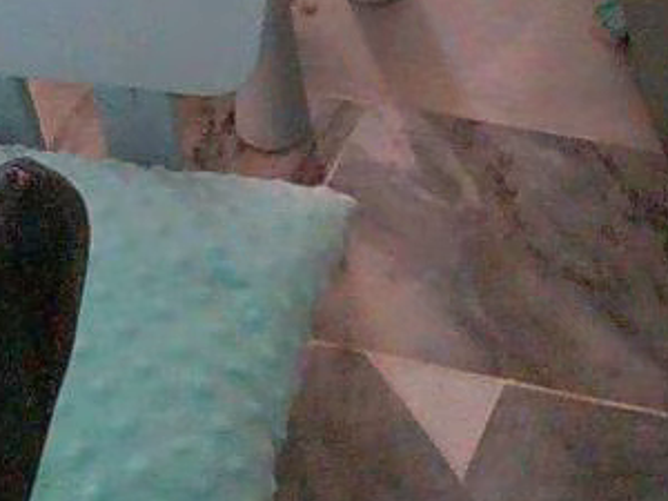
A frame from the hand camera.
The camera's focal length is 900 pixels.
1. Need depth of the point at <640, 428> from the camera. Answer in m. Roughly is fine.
The camera is 0.90 m from the point at <640, 428>.
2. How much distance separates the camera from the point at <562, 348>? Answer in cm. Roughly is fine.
94 cm.
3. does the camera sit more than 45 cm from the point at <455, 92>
Yes
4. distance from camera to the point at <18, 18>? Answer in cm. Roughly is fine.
Its depth is about 46 cm.
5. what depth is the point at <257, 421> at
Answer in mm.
429 mm from the camera.
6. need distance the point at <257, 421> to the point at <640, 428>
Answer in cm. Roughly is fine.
58 cm
